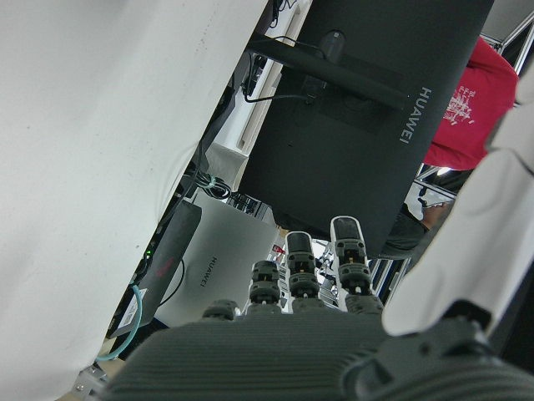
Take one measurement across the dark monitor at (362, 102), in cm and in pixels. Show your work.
Real size ≈ 31.3 cm
Edges: (285, 67), (434, 134)
Apparent size = √((434 - 285)² + (134 - 67)²) = 163 px
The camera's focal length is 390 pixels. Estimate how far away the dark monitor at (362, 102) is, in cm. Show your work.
Distance from the camera = focal length × real size / apparent size = 390 × 31.3 / 163 = 74.9 cm
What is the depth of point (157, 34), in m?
0.36
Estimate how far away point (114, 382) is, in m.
0.09
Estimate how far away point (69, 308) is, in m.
0.42
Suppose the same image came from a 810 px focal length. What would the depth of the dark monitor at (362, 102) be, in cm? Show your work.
Distance from the camera = focal length × real size / apparent size = 810 × 31.3 / 163 = 155.5 cm
